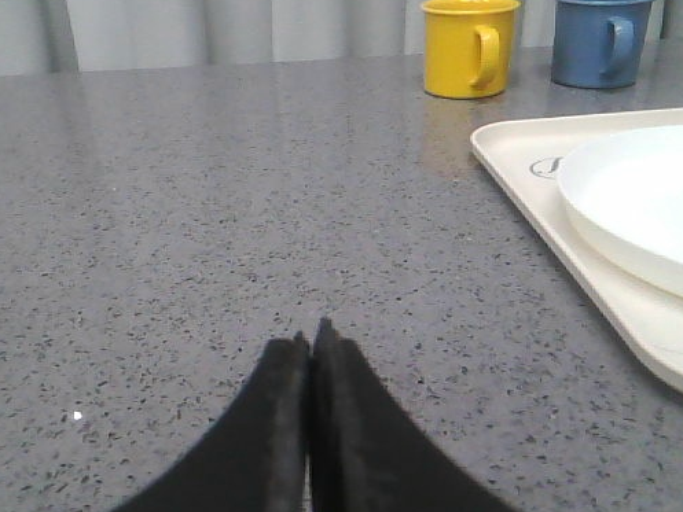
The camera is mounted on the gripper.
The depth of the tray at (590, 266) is 298 millimetres.
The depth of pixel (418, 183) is 392 millimetres.
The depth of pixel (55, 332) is 267 millimetres.
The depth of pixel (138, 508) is 68 millimetres.
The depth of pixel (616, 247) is 284 millimetres.
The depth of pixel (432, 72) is 555 millimetres.
